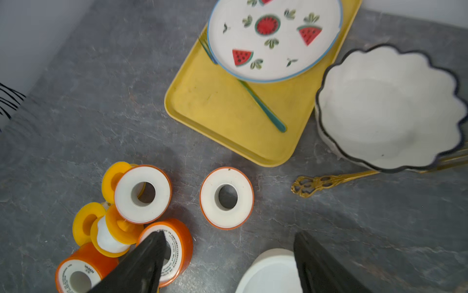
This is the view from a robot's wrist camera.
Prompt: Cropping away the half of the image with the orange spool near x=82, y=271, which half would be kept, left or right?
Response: Right

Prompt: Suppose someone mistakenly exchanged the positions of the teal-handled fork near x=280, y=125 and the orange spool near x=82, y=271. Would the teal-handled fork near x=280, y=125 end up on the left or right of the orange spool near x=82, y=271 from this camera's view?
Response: Left

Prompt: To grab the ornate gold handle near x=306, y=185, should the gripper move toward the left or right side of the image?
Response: Right

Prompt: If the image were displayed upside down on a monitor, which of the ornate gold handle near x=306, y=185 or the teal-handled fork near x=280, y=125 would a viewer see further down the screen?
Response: The teal-handled fork

